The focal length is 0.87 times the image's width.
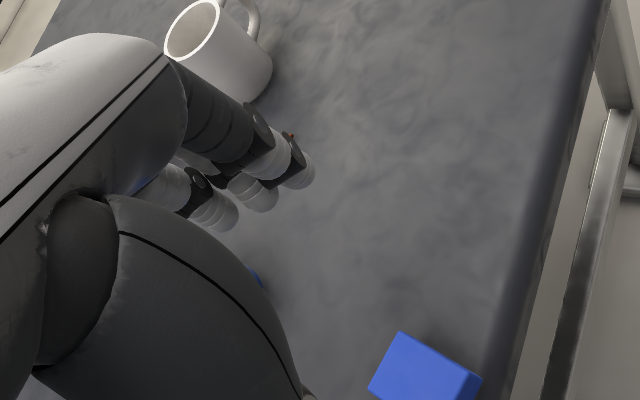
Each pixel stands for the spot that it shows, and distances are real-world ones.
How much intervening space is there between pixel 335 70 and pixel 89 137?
399 mm

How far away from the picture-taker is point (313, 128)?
1.570ft

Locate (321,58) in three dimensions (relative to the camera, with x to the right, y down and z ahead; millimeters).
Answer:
(1, -128, 509)

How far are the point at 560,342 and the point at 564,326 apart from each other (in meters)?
0.02

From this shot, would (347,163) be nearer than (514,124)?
No

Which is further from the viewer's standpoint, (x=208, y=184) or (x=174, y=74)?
(x=208, y=184)

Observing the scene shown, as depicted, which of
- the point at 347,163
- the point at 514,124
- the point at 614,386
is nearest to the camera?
the point at 514,124

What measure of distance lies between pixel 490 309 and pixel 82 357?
0.28 metres

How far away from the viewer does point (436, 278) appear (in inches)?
14.22

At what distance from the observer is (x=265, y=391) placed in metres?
0.12

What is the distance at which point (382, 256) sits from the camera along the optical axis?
0.39 m

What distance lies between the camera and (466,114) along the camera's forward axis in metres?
0.40

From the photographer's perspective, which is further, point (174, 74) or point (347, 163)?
point (347, 163)

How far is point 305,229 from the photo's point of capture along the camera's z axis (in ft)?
1.44

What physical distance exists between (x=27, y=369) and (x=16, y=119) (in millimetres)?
43

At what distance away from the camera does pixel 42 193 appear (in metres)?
0.10

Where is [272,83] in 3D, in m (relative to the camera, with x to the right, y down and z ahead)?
(-0.045, -0.111, 0.533)

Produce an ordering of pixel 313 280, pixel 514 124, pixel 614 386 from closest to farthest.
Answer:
pixel 514 124
pixel 313 280
pixel 614 386

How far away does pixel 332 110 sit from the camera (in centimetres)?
47.5

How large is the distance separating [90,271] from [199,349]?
0.080ft

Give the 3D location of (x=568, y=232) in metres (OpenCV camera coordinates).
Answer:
(0.470, 0.062, 1.064)

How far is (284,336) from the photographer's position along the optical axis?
0.13 meters

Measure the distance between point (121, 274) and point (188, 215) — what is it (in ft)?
0.60
